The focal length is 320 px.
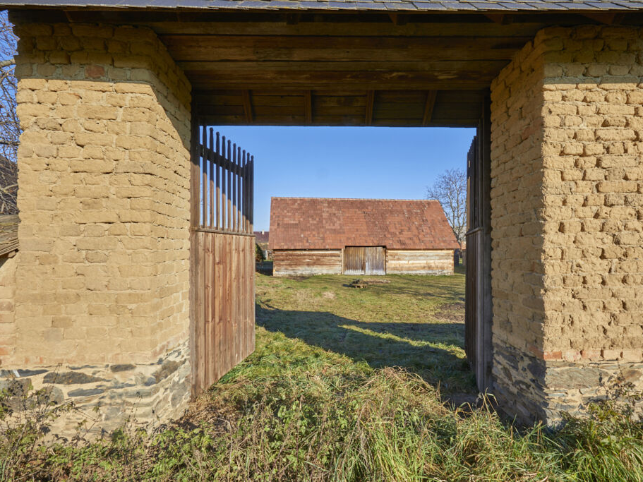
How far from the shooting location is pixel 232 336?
5.31 m

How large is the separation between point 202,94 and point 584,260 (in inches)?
198

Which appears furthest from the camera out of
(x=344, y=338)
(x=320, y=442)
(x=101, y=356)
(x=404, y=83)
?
(x=344, y=338)

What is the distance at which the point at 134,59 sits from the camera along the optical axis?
3291 mm

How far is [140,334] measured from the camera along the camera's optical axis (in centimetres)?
327

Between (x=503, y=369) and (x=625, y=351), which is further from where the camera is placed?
(x=503, y=369)

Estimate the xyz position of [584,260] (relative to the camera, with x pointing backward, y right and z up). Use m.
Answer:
(-3.00, 2.59, -0.20)

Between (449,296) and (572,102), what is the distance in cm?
1148

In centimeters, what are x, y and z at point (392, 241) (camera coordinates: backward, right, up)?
(-2052, 465, -6)

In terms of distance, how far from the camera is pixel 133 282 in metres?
3.25

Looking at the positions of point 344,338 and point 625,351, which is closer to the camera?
point 625,351

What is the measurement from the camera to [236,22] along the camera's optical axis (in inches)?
123

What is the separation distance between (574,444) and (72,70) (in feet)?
19.5

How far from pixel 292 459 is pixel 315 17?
397cm

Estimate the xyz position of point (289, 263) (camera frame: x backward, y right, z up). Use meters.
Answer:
(-20.21, -1.99, -1.44)

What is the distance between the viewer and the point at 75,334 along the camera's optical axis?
326 centimetres

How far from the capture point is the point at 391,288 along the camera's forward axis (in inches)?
600

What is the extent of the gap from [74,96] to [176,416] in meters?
3.61

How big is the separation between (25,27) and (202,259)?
291 centimetres

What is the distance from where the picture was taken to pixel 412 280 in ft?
59.6

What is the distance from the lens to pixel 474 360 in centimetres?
473

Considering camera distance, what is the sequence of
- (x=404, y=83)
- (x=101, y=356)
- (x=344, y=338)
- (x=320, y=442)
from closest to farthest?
1. (x=320, y=442)
2. (x=101, y=356)
3. (x=404, y=83)
4. (x=344, y=338)

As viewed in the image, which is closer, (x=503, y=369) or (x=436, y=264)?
(x=503, y=369)
